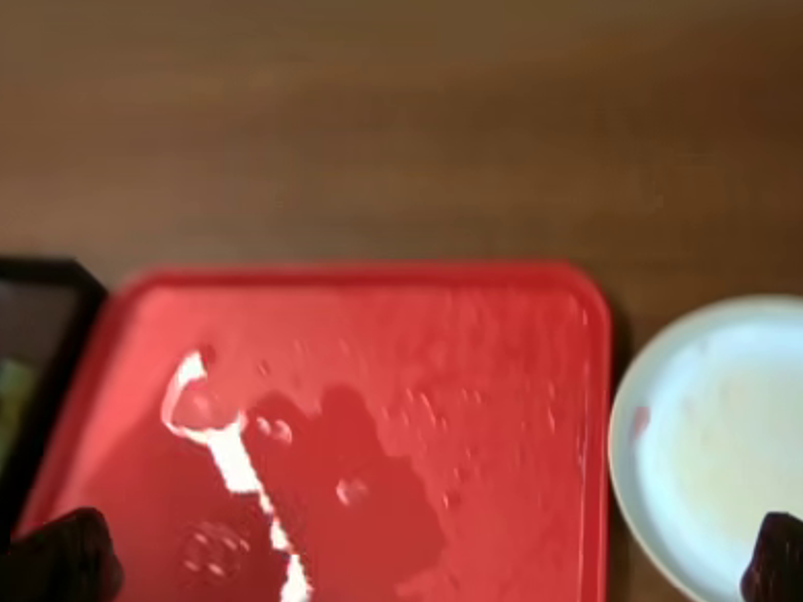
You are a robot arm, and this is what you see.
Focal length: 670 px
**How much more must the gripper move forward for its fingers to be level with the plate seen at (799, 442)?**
approx. 241 mm

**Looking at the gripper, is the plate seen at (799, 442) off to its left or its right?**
right

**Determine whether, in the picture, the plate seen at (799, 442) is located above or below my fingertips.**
above

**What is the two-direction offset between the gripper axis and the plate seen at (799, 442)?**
right by 210 mm / down by 162 mm

